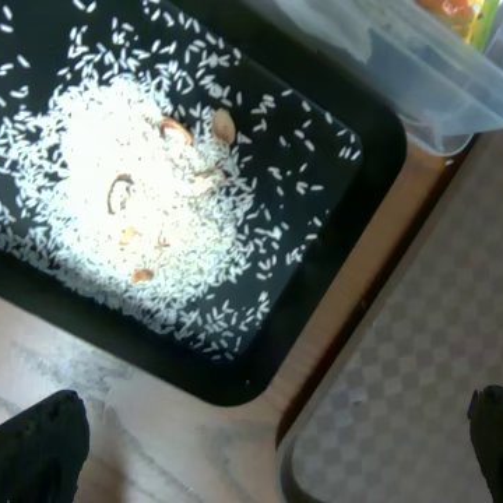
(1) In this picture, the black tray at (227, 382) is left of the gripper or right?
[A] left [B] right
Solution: [A] left
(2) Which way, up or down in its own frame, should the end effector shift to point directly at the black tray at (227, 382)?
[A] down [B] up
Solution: [A] down
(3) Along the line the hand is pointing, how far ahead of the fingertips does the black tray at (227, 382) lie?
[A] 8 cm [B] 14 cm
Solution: [B] 14 cm
